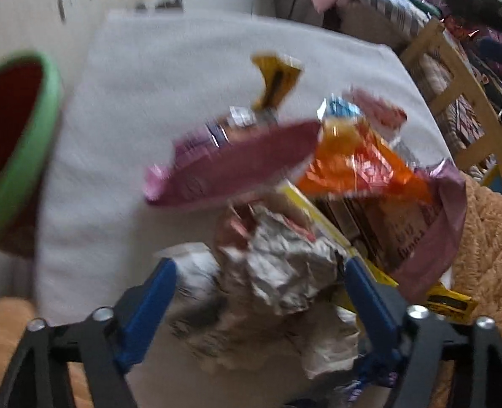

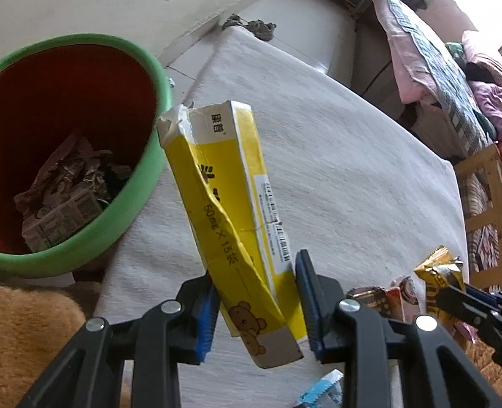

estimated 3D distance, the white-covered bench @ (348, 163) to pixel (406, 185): 5 in
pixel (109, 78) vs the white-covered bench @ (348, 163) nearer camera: Pixel (109, 78)
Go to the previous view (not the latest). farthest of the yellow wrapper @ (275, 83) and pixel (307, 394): The yellow wrapper @ (275, 83)
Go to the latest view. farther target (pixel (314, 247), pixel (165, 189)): Pixel (314, 247)
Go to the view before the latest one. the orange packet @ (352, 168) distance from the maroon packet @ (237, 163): 3 in
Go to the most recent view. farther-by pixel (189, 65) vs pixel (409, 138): 18 in
